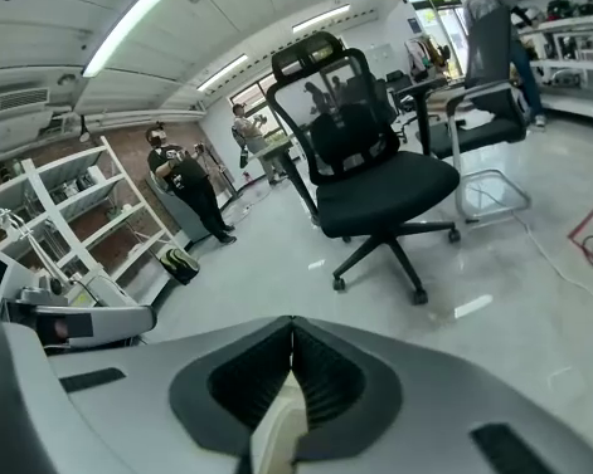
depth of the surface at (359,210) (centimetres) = 59
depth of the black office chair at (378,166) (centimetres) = 81
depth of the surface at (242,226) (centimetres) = 260
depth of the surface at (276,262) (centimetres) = 145
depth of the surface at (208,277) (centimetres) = 183
